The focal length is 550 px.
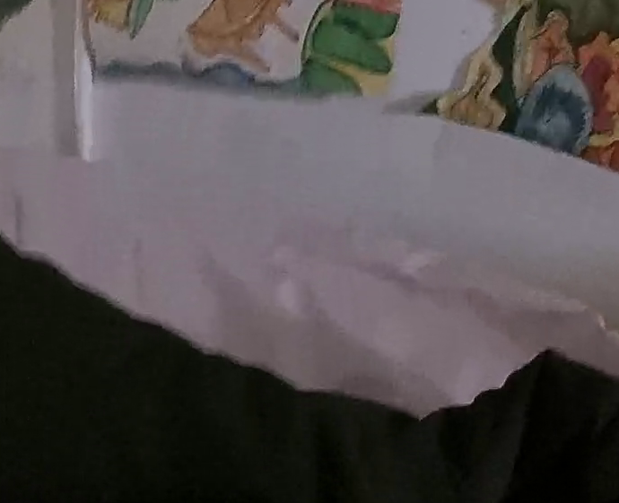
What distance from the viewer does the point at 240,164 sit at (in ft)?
1.423

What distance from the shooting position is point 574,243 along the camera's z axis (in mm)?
356

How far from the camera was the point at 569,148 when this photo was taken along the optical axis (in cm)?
34.2

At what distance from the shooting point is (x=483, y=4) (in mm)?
335

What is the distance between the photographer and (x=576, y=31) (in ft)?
1.033

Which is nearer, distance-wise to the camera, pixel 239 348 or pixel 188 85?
pixel 239 348

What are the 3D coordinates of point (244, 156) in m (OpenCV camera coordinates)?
(-0.049, -0.076, 0.430)

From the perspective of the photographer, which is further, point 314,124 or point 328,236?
point 314,124

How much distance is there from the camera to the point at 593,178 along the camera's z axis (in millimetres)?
340

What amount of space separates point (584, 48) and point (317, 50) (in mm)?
184

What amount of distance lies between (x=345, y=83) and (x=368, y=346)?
20.8 cm

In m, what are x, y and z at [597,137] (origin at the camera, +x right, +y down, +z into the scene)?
(0.192, -0.087, 0.332)

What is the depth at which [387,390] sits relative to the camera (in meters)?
0.236

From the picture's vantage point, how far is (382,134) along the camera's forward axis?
0.387 meters

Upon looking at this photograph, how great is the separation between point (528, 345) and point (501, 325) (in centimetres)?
2.0

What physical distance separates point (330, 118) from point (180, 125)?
12.8 cm

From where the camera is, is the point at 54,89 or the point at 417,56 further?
the point at 54,89

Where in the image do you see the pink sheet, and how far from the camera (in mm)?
[425, 302], 297 mm
